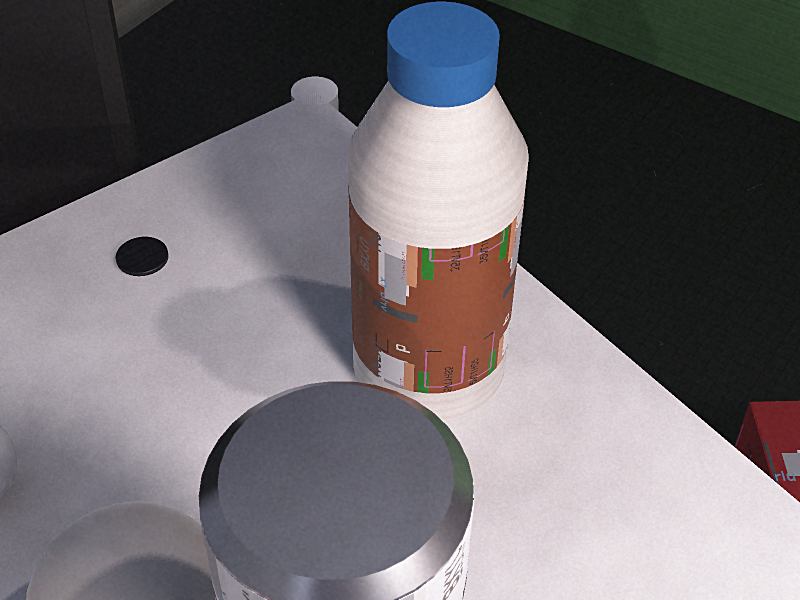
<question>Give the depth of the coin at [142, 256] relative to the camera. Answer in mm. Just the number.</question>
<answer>464</answer>
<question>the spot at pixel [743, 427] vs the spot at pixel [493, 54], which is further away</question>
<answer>spot at pixel [743, 427]</answer>
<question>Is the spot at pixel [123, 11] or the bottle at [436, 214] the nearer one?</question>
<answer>bottle at [436, 214]</answer>
